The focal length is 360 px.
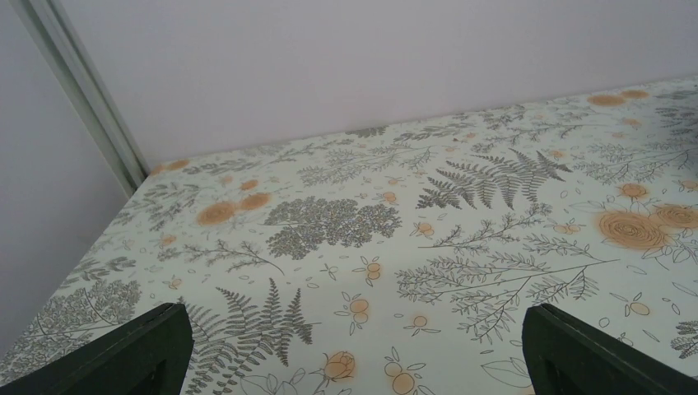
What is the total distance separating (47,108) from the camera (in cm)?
37.4

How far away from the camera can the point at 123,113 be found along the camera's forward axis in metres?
0.458

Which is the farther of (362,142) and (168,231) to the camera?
(362,142)

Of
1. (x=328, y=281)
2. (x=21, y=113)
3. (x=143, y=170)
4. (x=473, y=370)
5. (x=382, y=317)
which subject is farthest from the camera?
(x=143, y=170)

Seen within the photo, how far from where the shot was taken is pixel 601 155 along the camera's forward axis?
35.5cm

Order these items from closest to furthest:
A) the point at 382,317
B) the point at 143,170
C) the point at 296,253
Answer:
1. the point at 382,317
2. the point at 296,253
3. the point at 143,170

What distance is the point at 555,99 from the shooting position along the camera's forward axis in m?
0.479

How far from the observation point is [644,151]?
0.347m

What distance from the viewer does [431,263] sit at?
0.879 ft

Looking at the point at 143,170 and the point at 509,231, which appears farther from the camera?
the point at 143,170

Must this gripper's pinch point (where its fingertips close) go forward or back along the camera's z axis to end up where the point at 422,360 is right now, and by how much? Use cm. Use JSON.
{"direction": "forward", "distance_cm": 11.2}

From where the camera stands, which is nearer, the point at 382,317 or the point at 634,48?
the point at 382,317

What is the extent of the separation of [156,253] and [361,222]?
191 mm

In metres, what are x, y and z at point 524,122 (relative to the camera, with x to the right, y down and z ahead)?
(0.215, -0.092, 0.438)

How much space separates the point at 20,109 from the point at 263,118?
0.246 meters

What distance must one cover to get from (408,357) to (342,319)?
0.051 m

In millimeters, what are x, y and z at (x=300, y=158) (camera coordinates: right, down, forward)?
(-63, -47, 445)

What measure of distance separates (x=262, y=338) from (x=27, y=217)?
275mm

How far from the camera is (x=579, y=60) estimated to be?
461mm

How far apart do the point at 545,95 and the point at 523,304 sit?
36.8 cm

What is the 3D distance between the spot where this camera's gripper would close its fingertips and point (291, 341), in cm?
15.3

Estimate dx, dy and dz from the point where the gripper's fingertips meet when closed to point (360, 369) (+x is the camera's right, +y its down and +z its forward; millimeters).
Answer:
(4, 67, 113)

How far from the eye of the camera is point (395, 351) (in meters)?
0.214

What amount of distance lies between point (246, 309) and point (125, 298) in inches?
4.30

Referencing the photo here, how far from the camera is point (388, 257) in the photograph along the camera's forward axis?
0.281 metres

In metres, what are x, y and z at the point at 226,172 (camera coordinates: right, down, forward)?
(-0.154, -0.030, 0.443)

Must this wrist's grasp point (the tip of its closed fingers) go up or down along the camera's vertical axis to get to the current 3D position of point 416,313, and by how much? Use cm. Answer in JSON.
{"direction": "down", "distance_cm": 4.2}
